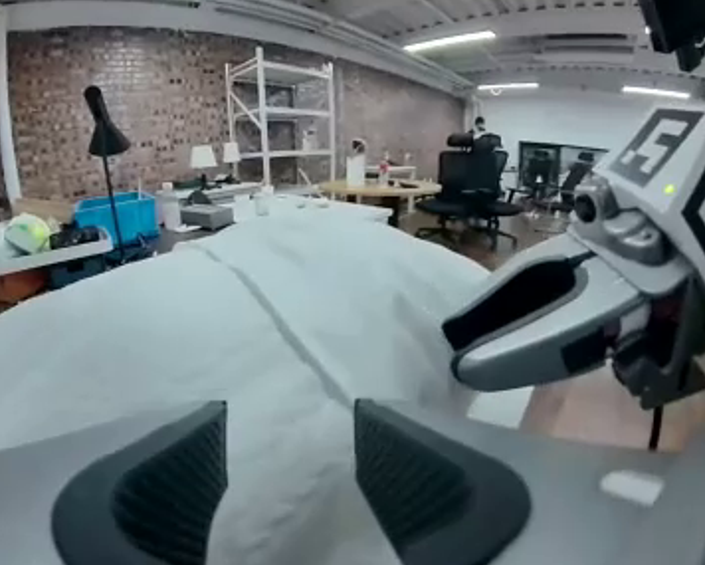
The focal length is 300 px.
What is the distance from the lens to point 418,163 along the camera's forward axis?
5.787m

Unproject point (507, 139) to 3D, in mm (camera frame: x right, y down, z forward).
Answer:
(3525, -3012, 6073)

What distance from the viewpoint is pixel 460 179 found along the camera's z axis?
3.367 metres

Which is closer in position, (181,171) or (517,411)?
(517,411)

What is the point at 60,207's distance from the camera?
726 millimetres

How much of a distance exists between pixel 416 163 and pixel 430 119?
106.7 cm

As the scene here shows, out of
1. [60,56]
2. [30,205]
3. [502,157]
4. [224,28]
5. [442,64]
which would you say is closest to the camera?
[30,205]

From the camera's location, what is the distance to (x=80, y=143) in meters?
1.707

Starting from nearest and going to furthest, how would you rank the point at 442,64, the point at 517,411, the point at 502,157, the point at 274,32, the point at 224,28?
the point at 517,411, the point at 224,28, the point at 274,32, the point at 502,157, the point at 442,64

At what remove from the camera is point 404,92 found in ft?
16.166

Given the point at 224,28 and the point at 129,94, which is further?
the point at 224,28

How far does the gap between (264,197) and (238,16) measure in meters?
2.901

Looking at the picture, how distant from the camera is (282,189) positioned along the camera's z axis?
10.243ft

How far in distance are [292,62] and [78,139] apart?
8.609 ft

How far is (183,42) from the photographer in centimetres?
207.4

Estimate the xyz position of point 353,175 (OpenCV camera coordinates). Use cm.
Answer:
(2.6, -81.0, 221.3)

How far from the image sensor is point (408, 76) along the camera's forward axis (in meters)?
4.756

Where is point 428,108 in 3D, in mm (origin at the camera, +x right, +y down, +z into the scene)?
(1675, -3476, 5612)

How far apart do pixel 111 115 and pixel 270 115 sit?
61.73 inches

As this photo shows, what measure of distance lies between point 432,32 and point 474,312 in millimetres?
5347

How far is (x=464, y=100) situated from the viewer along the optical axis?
619.9 centimetres

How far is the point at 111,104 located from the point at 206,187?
125.3cm

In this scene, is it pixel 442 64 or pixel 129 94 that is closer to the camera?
pixel 129 94
